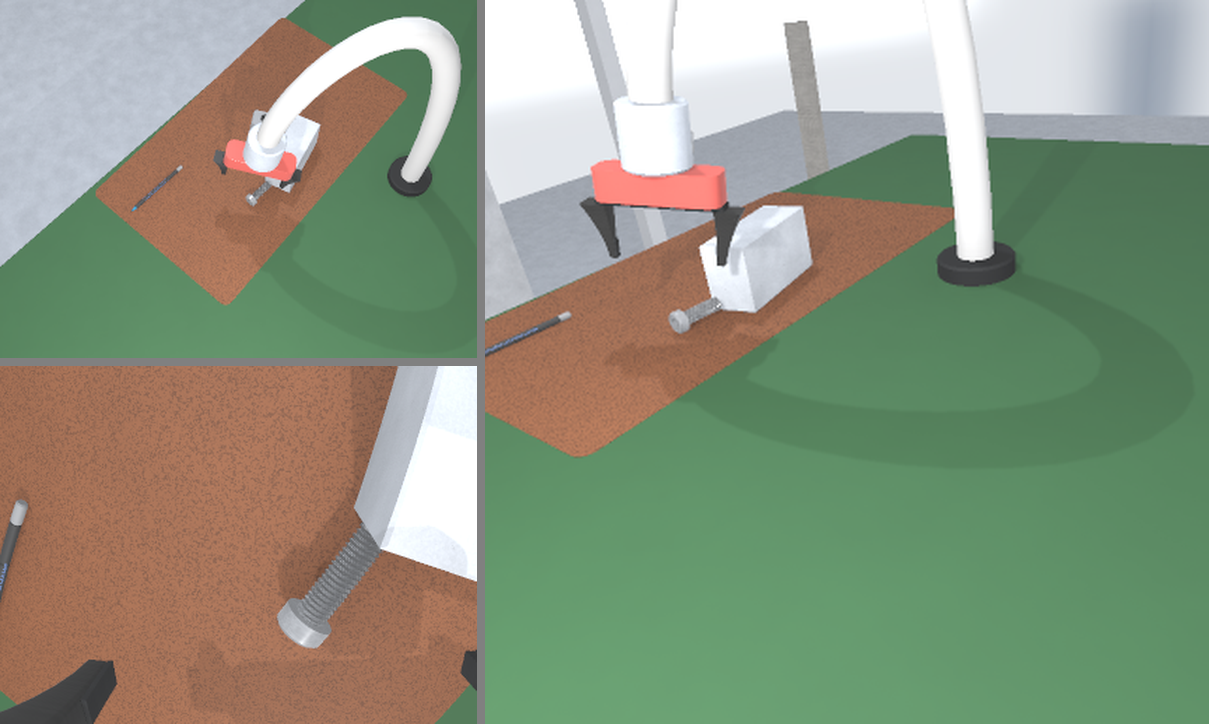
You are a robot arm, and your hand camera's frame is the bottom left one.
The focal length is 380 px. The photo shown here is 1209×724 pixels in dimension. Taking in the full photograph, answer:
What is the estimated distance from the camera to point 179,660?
20.6cm

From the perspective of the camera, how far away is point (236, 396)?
0.165 meters

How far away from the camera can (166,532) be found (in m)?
0.189

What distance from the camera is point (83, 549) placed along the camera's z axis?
0.202 m

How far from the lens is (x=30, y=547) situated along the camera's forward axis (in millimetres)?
211

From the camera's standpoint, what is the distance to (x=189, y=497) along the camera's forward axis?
0.182 meters

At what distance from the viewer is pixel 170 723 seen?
0.723ft

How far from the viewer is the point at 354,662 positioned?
185 mm

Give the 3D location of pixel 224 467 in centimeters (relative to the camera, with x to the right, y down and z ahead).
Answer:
(-0.7, -3.6, 17.5)

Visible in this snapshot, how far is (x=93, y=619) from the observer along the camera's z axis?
0.697 feet
